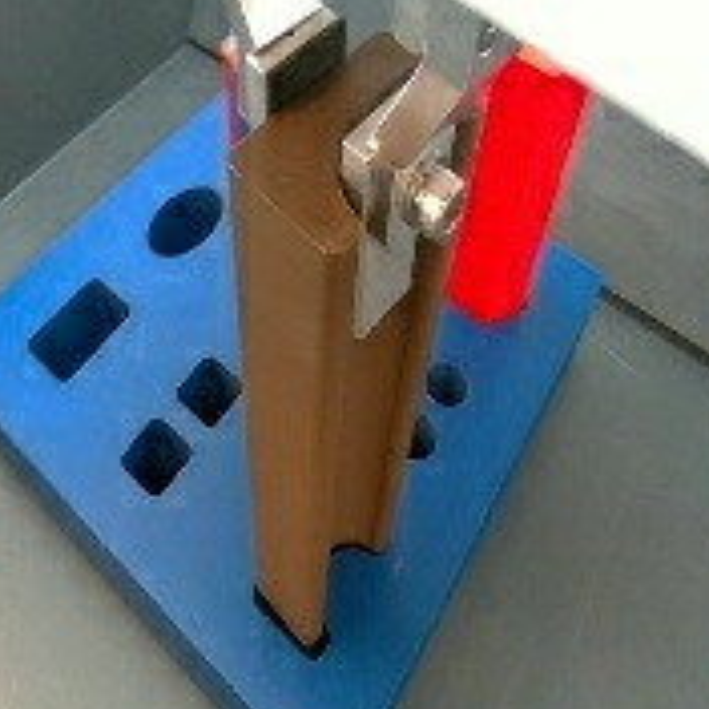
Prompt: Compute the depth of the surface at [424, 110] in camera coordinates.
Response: 116 mm

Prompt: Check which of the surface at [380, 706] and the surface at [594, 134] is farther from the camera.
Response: The surface at [594, 134]

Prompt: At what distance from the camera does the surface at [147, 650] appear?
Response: 266 mm

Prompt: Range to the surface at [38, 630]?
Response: 266 mm

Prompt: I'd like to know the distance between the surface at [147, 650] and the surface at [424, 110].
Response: 224 mm

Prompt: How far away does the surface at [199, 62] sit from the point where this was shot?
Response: 479 mm

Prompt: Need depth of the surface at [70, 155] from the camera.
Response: 418 mm

